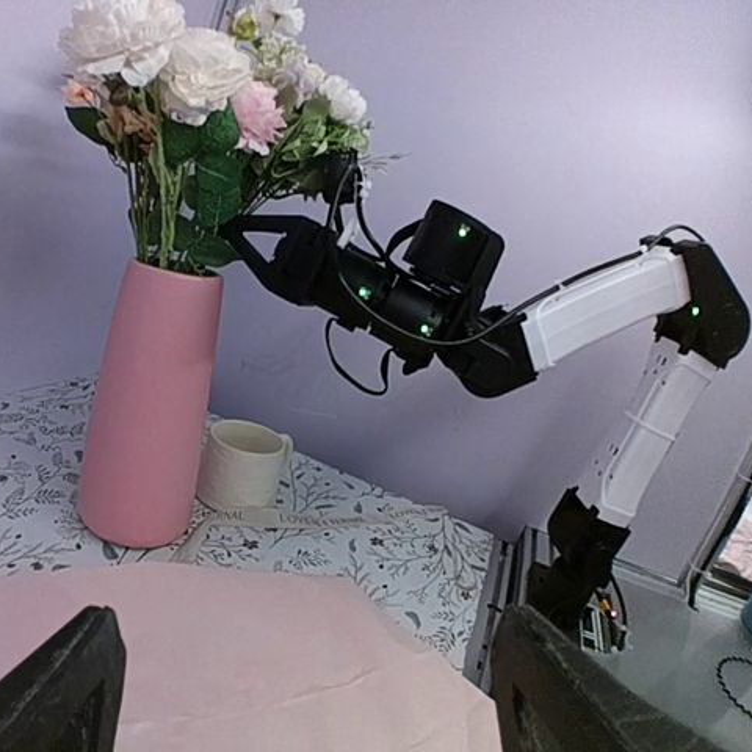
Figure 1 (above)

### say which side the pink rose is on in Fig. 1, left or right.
left

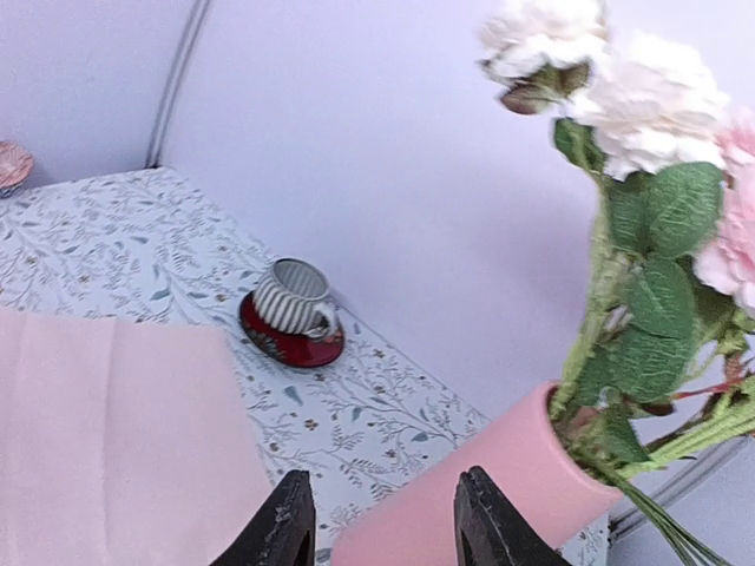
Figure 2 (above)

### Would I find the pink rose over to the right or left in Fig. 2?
right

